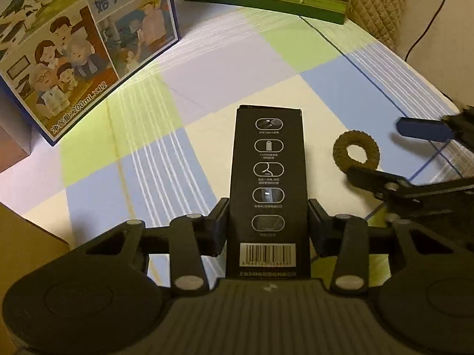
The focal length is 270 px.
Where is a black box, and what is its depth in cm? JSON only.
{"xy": [268, 220], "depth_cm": 13.5}
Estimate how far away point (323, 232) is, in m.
0.11
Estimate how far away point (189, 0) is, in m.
0.41
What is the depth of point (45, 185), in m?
0.22
